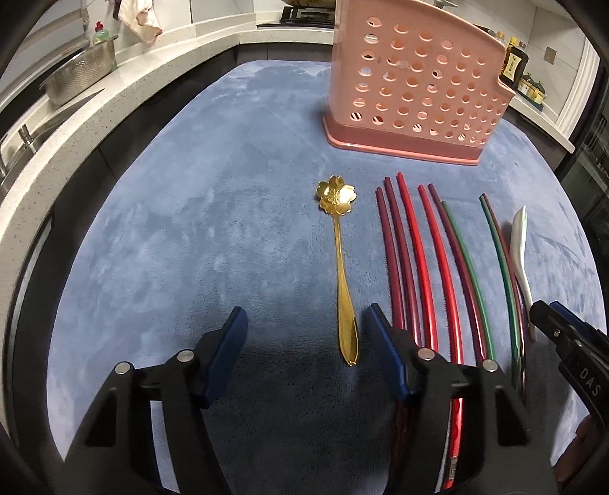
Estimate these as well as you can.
The depth of the pink perforated plastic utensil holder at (415, 88) is fourteen centimetres.
The surface at (338, 226) sits fifteen centimetres from the camera.
Of the blue plush mat at (190, 213) and the surface at (459, 331), the camera is closer to the surface at (459, 331).
The camera is separated from the gold flower-bowled metal spoon at (340, 262) by fourteen centimetres.
The surface at (204, 177) is at a depth of eighteen centimetres.
Looking through the camera, the surface at (373, 66) is about thirteen centimetres away.
The direct distance between the surface at (459, 331) and the blue plush mat at (190, 213) works out to twenty centimetres.
